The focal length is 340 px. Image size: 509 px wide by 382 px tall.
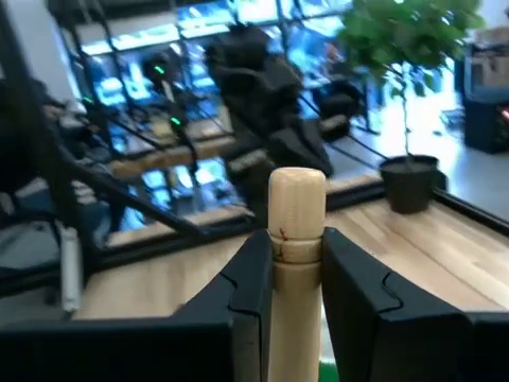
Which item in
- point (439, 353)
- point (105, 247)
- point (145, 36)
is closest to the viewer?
point (439, 353)

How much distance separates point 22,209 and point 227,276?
98.17 inches

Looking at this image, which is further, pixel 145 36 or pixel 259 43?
pixel 145 36

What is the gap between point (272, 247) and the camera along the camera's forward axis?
0.323 feet

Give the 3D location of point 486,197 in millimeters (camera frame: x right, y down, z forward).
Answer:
(1670, 49, 2400)

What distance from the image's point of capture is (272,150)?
406 mm

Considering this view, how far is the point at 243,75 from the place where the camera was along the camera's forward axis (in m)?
0.428

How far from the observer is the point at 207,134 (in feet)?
6.367

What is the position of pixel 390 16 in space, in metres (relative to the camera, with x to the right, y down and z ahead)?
(0.207, -0.264, 0.512)

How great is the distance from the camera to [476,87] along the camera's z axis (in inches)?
135.25

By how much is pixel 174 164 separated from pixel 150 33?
3.338m

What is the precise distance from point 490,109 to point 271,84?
3407 millimetres

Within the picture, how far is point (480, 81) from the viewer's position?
349.7 centimetres

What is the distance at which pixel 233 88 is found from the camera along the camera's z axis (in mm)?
453

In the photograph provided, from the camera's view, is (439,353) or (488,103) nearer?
(439,353)

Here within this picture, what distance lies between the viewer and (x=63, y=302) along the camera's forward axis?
62.3cm

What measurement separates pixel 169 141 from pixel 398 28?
1455 mm

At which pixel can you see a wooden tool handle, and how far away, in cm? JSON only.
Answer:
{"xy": [297, 233], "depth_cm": 9.9}
